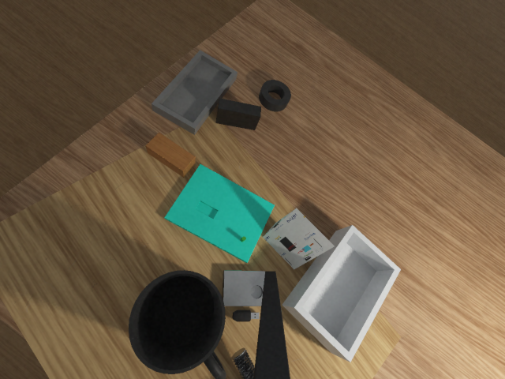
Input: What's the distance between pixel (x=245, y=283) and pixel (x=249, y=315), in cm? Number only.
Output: 4
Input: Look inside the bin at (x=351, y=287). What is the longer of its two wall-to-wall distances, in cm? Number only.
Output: 13
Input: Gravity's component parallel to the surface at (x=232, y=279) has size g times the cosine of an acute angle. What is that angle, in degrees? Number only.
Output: 90
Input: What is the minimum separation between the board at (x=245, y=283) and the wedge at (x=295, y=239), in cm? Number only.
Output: 3
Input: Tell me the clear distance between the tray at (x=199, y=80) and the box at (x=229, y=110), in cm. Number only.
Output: 1
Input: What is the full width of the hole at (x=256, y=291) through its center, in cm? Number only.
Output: 2
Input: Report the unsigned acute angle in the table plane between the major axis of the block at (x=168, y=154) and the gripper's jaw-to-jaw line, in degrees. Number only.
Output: 31
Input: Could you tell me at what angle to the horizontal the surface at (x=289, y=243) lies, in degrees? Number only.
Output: 68
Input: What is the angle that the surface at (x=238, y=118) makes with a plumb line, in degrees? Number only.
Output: 0
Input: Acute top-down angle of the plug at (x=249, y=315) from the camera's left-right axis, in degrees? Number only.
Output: 0
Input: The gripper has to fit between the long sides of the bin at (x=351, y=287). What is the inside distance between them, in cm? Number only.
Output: 8
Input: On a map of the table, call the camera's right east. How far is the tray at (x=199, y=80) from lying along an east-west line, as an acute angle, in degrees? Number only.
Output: 63
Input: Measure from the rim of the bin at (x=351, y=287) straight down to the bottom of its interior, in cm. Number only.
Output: 4
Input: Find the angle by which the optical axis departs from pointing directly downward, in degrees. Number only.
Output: 24
